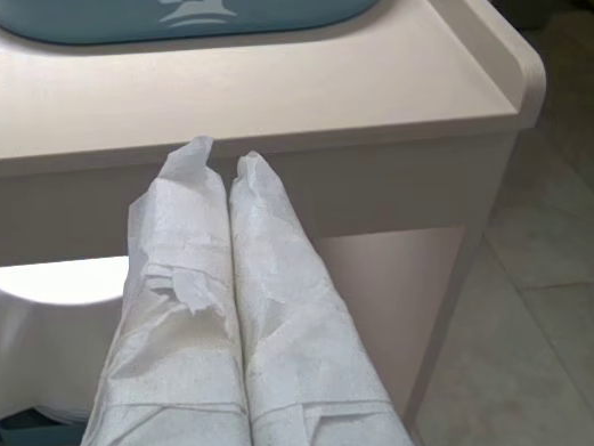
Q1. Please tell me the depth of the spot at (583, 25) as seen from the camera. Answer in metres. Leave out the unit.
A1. 2.420

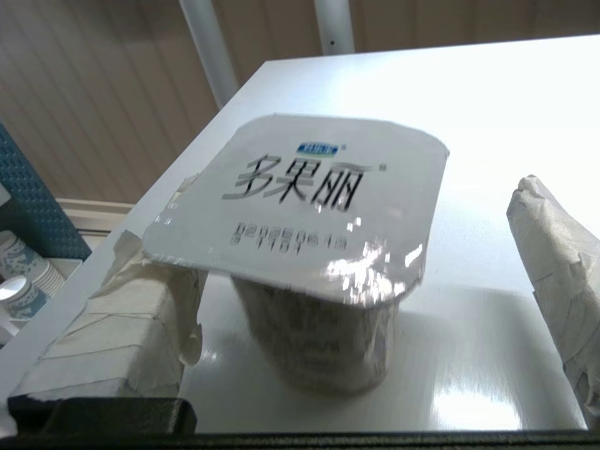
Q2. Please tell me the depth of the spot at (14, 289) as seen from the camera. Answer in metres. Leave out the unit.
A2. 0.735

